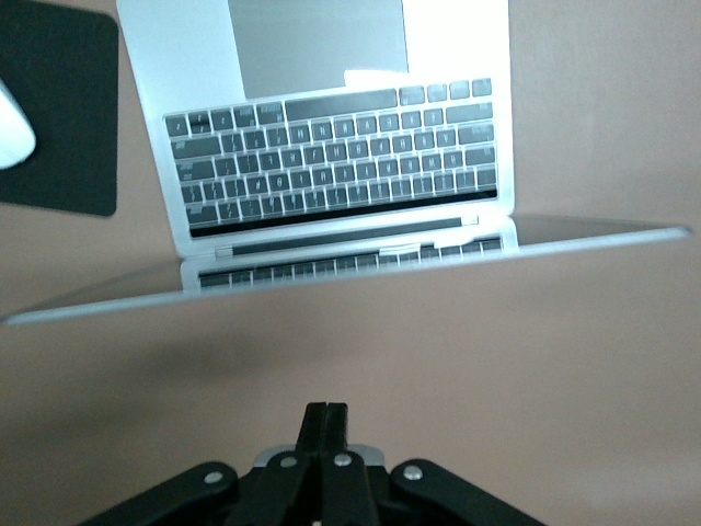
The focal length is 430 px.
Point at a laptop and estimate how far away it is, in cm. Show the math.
Location: (322, 130)
Endpoints: (151, 143), (510, 132)
Span in the image = sqrt((510 - 151)^2 + (143 - 132)^2) = 359 px
Physical span: about 30.5 cm
Depth = focal length * physical span / span in the image = 430 * 30.5 / 359 = 36.5 cm
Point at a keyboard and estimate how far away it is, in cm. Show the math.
Location: (380, 150)
Endpoints: (178, 176), (493, 134)
Span in the image = sqrt((493 - 178)^2 + (176 - 134)^2) = 318 px
Physical span: about 27.2 cm
Depth = focal length * physical span / span in the image = 430 * 27.2 / 318 = 36.8 cm
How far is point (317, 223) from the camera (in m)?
0.375
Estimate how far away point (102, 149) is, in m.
0.356
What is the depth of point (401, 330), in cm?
41.1
